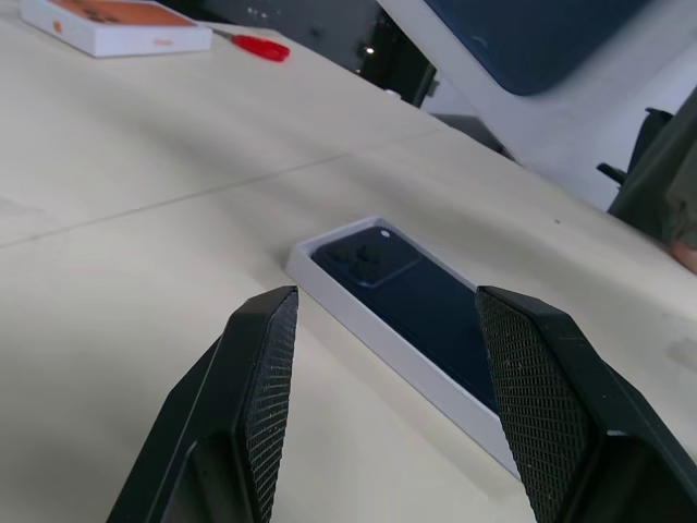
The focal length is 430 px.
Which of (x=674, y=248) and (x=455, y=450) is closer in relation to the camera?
(x=455, y=450)

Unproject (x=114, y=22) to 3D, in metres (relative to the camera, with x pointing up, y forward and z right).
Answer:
(0.244, 0.425, -0.236)

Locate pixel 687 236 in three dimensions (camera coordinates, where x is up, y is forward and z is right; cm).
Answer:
(3.5, 53.1, 42.6)

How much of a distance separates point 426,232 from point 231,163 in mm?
168

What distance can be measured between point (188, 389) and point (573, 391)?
0.188ft

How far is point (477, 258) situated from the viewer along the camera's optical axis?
35.2 cm

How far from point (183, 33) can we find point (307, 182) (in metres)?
0.30

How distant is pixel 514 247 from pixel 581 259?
3.47 inches

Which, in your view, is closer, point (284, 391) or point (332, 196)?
point (284, 391)

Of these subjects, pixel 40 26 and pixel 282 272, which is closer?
pixel 282 272

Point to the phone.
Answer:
(430, 306)

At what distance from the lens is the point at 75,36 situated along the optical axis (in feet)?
1.34

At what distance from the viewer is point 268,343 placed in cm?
7.3

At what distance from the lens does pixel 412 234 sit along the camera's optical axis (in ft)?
1.14

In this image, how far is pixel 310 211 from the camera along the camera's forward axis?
321 millimetres

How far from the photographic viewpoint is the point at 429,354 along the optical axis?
0.21 meters

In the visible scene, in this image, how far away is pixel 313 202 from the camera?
33.4cm

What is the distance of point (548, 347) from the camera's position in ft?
0.23
